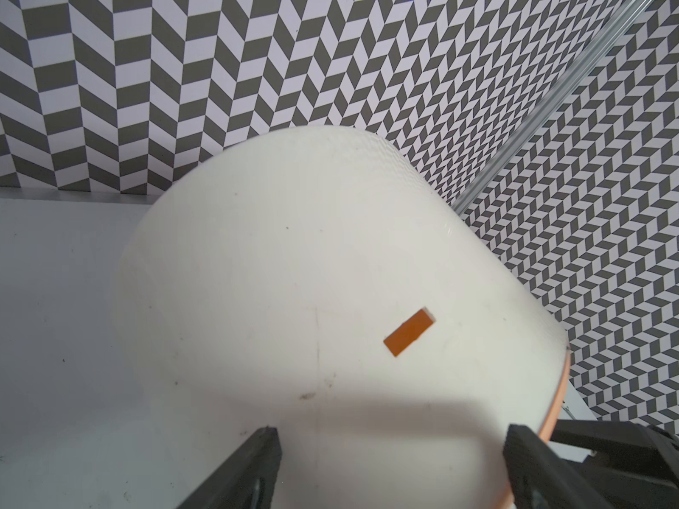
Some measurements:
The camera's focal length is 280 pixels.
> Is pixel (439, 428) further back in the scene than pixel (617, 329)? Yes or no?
No
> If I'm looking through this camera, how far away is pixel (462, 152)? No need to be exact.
Roughly 0.65 m
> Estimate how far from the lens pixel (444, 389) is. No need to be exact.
Roughly 0.10 m
